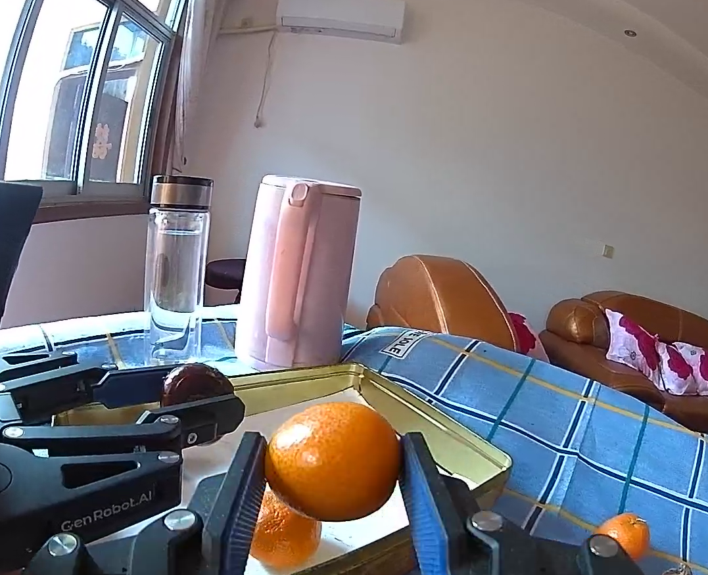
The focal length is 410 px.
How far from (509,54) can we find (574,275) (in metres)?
1.599

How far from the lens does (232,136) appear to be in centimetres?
241.8

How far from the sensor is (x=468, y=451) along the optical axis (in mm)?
289

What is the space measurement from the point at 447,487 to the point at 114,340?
452 millimetres

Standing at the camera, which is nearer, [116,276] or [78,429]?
[78,429]

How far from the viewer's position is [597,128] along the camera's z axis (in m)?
2.360

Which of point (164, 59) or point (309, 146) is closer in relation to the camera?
point (164, 59)

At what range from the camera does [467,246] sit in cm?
254.9

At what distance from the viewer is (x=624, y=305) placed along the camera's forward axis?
2.334m

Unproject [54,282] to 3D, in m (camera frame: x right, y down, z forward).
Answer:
(-1.169, -0.057, 1.270)

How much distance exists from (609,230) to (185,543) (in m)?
3.112

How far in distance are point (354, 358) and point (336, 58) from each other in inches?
94.51

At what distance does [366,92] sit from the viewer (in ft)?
7.761

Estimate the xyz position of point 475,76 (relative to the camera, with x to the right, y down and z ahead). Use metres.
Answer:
(0.807, -1.409, 2.326)

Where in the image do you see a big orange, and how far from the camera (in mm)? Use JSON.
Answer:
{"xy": [333, 460], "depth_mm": 95}

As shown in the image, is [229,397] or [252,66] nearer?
[229,397]

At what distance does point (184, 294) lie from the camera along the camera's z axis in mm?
382

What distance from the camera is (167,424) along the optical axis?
13.4 centimetres
